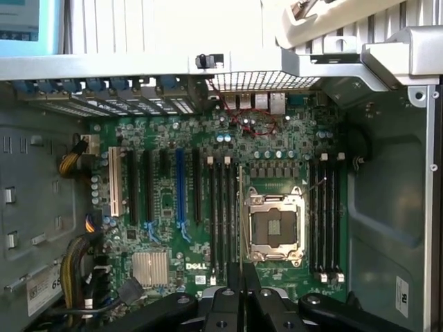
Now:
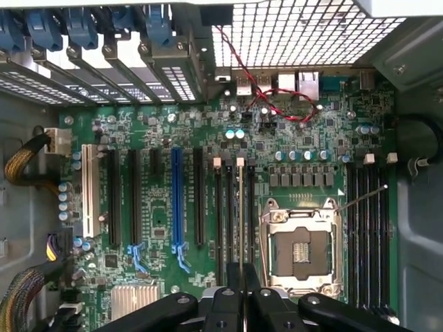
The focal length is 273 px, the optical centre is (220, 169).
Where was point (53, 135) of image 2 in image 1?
[88, 140]
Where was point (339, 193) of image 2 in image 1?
[303, 182]
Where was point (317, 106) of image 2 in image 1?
[286, 117]
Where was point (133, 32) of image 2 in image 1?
[151, 78]
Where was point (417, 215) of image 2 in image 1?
[359, 199]
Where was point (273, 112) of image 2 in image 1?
[253, 121]
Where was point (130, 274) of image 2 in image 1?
[146, 244]
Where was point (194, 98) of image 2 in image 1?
[192, 112]
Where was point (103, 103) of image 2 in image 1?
[123, 114]
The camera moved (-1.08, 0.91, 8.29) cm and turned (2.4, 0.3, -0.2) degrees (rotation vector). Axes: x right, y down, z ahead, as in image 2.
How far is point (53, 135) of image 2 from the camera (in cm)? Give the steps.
In image 1: (88, 140)
Lens distortion: small
Without the rotation = (88, 140) rotated by (-2.4, -0.3, 0.2) degrees = (87, 151)
Shift in x = 87 - 53 = 34 px
Pixels from centre = 87 - 220 = -133 px
Depth = (focal length · move right - pixels from centre · move ahead) / shift = (273 · (-1.08) - (-133) · 8.29) / 34 = (-294.84 - (-1102.57)) / 34 = 807.73 / 34 = 23.8 cm
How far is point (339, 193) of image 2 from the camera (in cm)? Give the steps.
In image 1: (303, 182)
Lens distortion: small
Without the rotation = (303, 182) rotated by (-2.4, -0.3, 0.2) degrees = (302, 194)
Shift in x = 302 - 339 = -37 px
Pixels from centre = 302 - 220 = 82 px
Depth = (focal length · move right - pixels from centre · move ahead) / shift = (273 · (-1.08) - 82 · 8.29) / (-37) = (-294.84 - 679.78) / (-37) = -974.62 / (-37) = 26.3 cm
